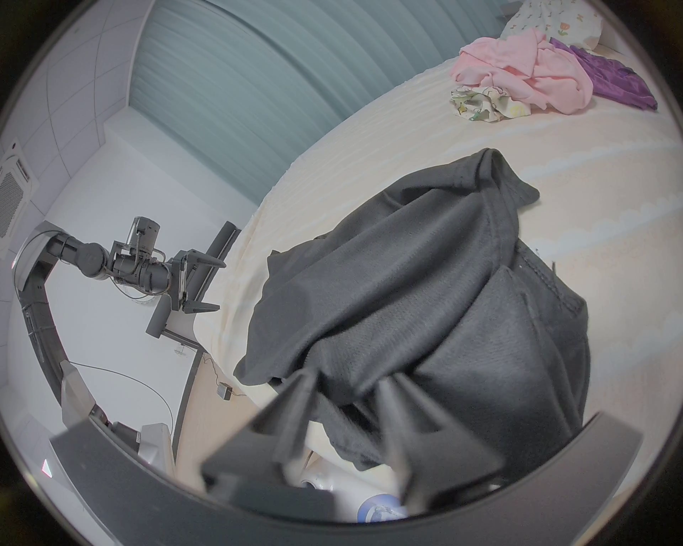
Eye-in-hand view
the point at (278, 159) camera depth (meters)	1.74
real distance the point at (205, 169) to the point at (411, 121) (meters)	2.72
the point at (217, 127) observed depth (meters)	1.42
the point at (205, 169) depth value (meters)	1.89
nearer of the point at (449, 202) and the point at (263, 166)	point at (449, 202)
shallower of the point at (411, 121) and the point at (427, 207)	point at (427, 207)
